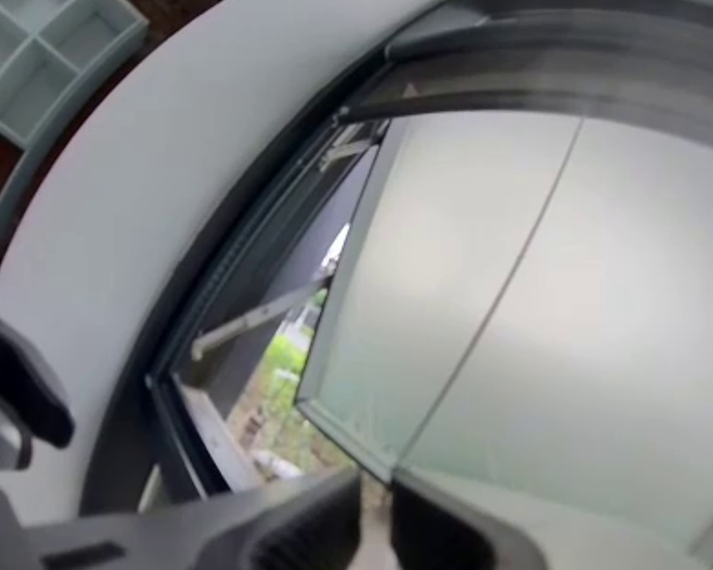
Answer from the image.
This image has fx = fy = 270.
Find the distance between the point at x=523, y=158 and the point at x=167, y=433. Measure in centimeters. About 68.2 cm
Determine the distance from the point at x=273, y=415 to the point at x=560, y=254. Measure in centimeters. About 218.1 cm
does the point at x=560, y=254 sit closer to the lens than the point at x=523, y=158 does Yes
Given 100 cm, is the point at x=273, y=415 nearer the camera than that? No
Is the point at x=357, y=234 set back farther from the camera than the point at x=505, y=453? Yes
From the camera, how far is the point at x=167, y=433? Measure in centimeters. About 28.2 cm
